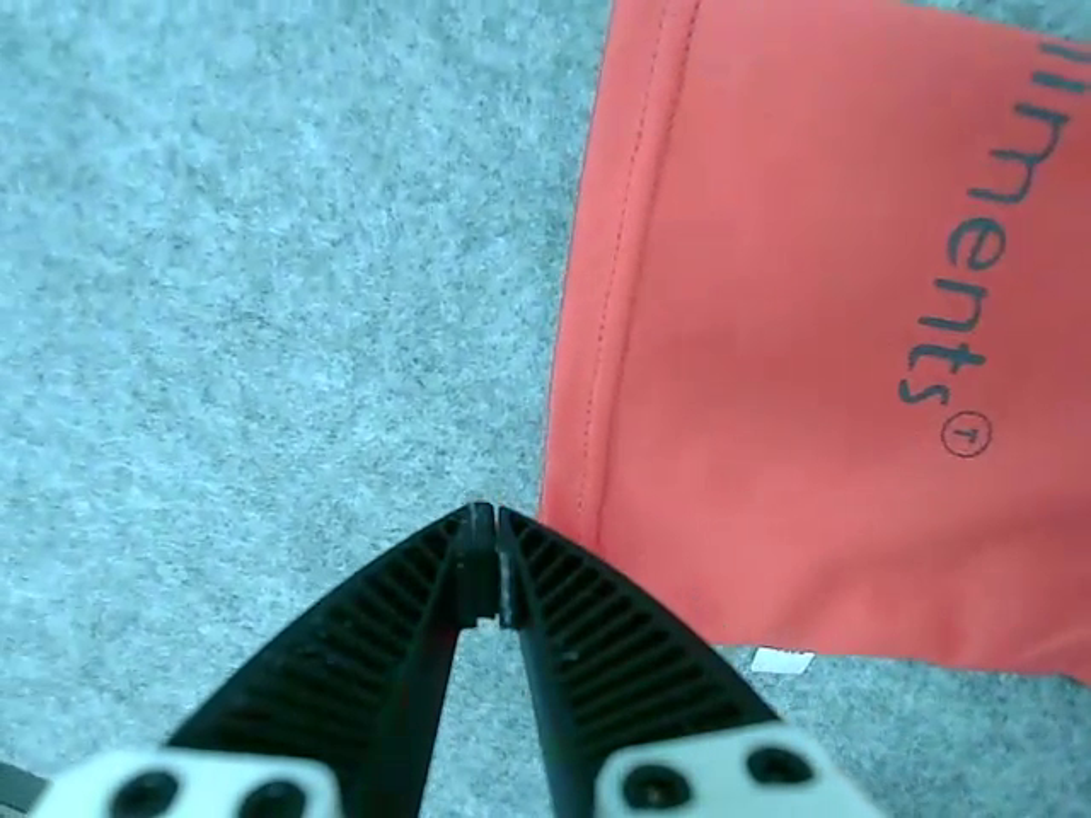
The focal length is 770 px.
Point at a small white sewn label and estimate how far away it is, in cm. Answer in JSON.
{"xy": [790, 663], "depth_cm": 21.6}
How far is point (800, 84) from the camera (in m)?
0.16
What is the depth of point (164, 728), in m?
0.23
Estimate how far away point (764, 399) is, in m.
0.18
